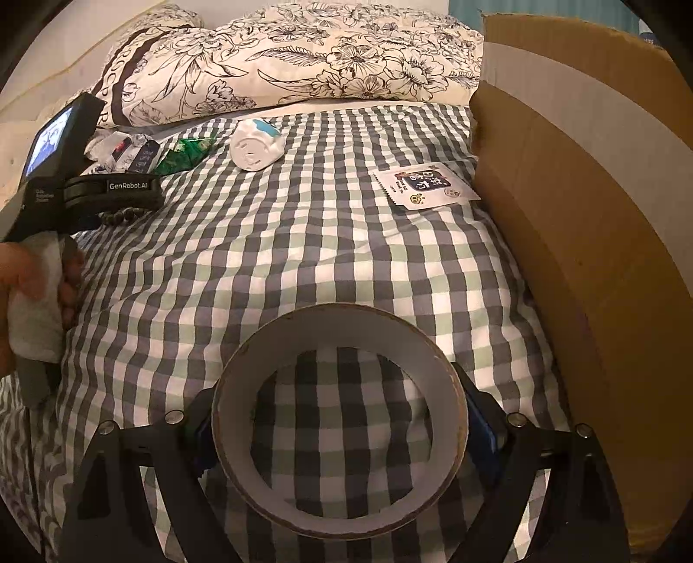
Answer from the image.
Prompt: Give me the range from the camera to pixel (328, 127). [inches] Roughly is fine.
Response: 11 inches

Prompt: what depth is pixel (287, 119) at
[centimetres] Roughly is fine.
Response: 32 centimetres

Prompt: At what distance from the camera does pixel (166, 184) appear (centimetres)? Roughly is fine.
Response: 23 centimetres

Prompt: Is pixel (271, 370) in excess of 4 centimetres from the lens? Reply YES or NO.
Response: YES

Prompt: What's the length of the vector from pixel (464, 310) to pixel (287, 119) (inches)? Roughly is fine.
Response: 14 inches

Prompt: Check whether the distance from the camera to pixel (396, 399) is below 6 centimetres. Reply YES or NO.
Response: NO

